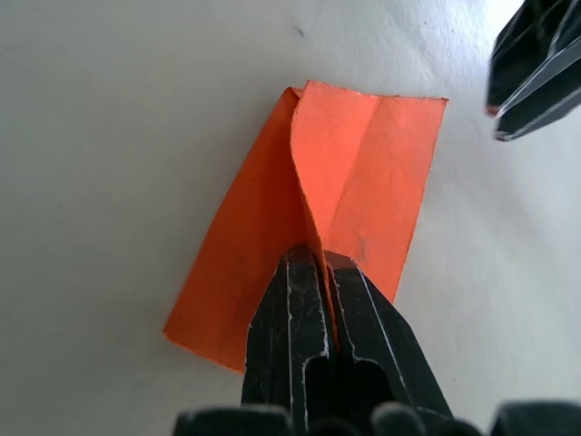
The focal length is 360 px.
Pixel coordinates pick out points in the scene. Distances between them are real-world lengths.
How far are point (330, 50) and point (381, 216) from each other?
69 mm

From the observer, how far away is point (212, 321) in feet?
0.295

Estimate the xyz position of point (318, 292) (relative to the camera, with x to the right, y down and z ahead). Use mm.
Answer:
(5, 15, 70)

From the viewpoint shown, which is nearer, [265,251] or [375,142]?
[265,251]

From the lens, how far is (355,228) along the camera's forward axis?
0.123 meters

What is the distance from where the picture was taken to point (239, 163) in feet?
0.367

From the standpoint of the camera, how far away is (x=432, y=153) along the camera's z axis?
15.4 centimetres

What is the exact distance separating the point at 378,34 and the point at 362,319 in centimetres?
13.6

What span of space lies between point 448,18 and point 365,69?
2.77 inches

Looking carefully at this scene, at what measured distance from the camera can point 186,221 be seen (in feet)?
0.327

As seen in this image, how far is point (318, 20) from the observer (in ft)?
0.447

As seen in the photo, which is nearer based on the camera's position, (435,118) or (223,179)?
(223,179)

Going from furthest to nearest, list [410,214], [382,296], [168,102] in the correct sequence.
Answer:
1. [410,214]
2. [168,102]
3. [382,296]

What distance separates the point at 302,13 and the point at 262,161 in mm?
69

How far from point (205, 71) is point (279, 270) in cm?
6.9

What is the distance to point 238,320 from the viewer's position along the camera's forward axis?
3.54 inches

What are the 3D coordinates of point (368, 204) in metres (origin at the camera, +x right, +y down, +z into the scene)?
(0.028, -0.004, 0.128)

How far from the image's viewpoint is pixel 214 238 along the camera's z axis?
9.8cm

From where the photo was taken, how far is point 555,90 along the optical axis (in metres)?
0.111

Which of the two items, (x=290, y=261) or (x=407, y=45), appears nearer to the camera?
(x=290, y=261)

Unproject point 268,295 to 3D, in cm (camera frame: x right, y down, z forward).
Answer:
(-0.4, 1.6, 7.0)

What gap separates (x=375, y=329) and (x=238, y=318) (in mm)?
39

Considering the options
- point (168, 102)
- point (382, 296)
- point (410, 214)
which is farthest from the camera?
point (410, 214)
